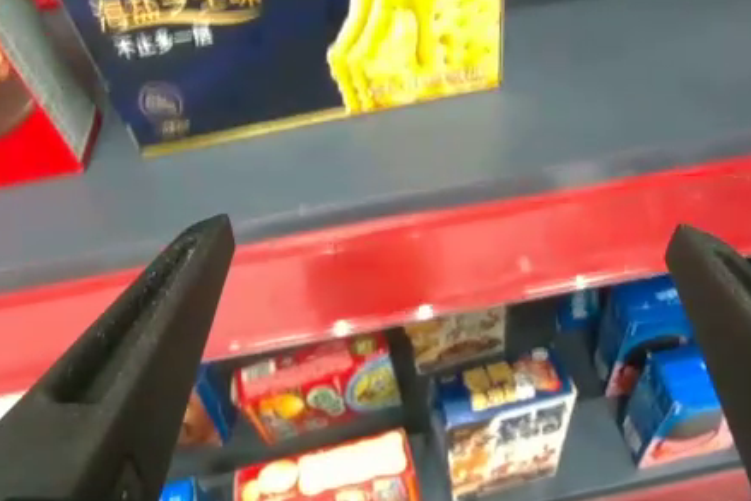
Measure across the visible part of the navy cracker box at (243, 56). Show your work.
Physical span: about 16.1 cm
Endpoints: (93, 56), (500, 56)
Span in pixels = 500 - 93 = 407 px
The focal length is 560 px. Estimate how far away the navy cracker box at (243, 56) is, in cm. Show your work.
Distance = focal length * physical span / span in pixels = 560 * 16.1 / 407 = 22.2 cm
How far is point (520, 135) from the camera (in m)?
0.231
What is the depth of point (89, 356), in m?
0.081
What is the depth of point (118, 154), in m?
0.247
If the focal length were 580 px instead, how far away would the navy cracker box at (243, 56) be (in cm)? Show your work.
Distance = focal length * physical span / span in pixels = 580 * 16.1 / 407 = 22.9 cm
